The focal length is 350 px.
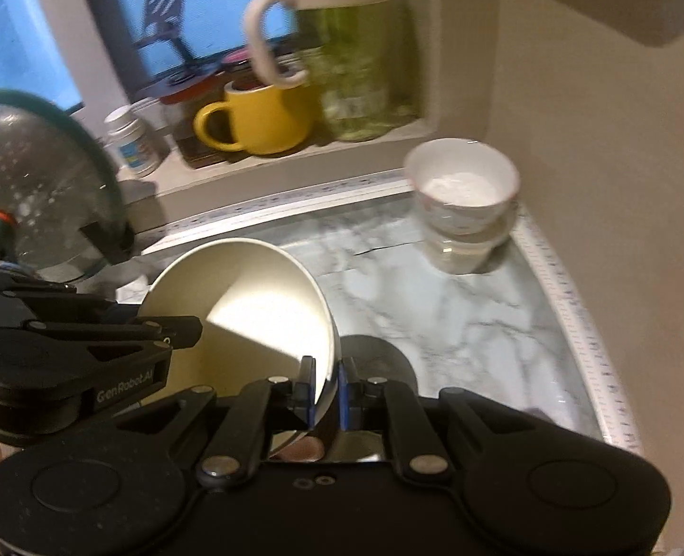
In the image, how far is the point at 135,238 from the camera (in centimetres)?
39.6

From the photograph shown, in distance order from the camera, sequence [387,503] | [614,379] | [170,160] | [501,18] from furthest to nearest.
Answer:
[170,160]
[501,18]
[614,379]
[387,503]

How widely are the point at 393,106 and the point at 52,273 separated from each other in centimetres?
49.9

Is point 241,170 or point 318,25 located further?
point 241,170

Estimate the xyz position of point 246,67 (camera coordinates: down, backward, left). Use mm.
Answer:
(-209, -300, 93)

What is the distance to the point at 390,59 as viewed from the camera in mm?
320

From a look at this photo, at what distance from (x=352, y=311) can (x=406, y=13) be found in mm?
335

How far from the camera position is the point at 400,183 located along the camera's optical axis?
16.39 inches

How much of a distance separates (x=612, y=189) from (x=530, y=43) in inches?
6.05

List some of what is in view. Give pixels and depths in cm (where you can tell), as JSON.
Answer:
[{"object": "marble counter", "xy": [453, 314], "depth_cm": 36.5}, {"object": "yellow mug", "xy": [258, 119], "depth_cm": 33.2}, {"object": "glass pot lid", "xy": [35, 181]}, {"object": "cream bowl", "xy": [239, 300], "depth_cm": 19.6}]

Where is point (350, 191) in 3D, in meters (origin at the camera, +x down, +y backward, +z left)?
(-0.103, -0.416, -0.010)

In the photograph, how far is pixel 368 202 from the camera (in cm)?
41.6

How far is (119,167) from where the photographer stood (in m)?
0.40

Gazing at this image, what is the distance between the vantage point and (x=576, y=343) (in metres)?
0.27

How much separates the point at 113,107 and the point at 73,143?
0.344 ft

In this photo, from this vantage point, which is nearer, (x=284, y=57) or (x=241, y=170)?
(x=284, y=57)

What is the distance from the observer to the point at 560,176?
27.5 cm

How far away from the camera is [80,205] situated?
1.032 feet
